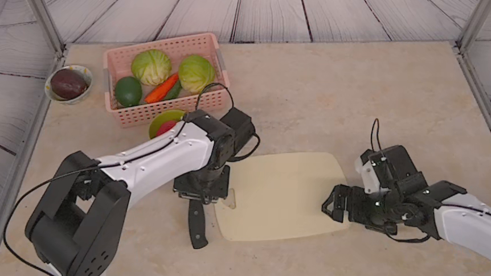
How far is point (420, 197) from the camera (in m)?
0.646
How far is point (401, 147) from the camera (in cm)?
71.6
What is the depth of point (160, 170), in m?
0.552
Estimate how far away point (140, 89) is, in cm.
109.8
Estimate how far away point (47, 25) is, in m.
1.193
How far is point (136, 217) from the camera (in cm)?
90.7
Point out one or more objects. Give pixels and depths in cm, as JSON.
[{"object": "orange carrot", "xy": [163, 87], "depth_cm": 111.1}, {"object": "patterned ceramic cup", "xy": [68, 84], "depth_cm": 106.5}, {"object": "purple eggplant", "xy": [66, 83], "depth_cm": 106.8}, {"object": "green avocado", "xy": [127, 91], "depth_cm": 107.0}]
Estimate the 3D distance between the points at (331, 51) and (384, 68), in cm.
15.2
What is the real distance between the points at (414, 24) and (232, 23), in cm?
52.2
